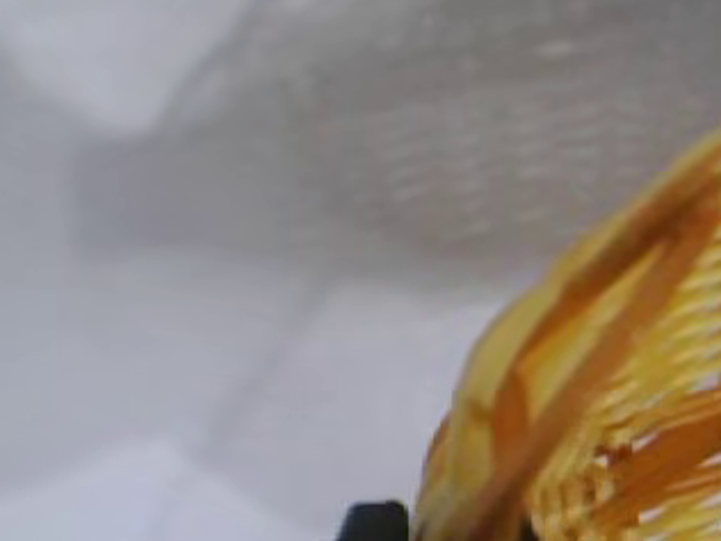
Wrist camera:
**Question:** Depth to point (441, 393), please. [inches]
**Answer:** 9.6

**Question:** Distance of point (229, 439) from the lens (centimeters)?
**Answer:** 23.3

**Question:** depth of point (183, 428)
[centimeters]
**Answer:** 23.0

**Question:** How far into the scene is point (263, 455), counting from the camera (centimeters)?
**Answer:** 23.6

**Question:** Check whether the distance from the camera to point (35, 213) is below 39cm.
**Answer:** yes

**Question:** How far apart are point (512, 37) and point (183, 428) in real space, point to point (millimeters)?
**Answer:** 98

